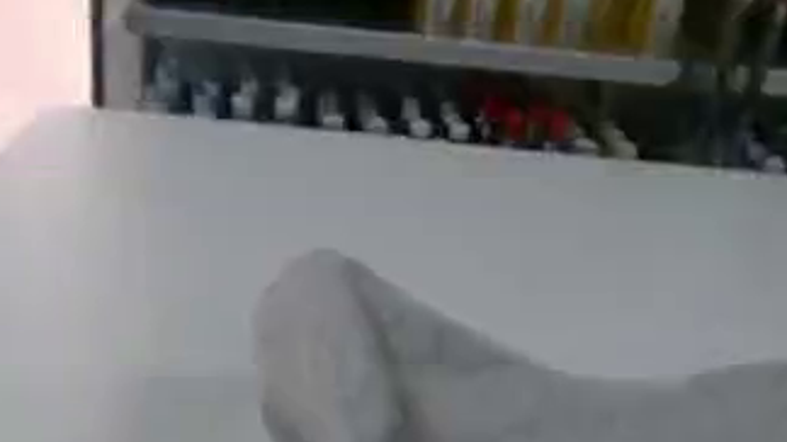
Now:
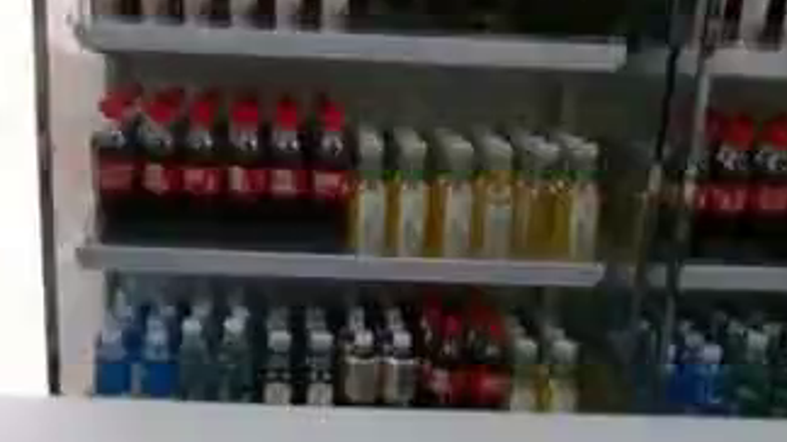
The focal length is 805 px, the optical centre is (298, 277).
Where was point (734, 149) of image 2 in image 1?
out of view
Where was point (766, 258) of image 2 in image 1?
out of view
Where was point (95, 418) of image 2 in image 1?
[208, 138]
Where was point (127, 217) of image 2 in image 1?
out of view
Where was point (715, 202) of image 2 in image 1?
out of view
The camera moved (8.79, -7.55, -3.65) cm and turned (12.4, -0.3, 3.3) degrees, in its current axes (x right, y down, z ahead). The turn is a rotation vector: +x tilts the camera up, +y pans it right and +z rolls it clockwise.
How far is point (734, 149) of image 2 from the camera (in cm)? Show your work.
Same point in image 1: out of view, so can't triangulate
Estimated depth ≈ 135.7 cm
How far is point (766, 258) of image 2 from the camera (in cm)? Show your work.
Same point in image 1: out of view, so can't triangulate
Estimated depth ≈ 138.2 cm
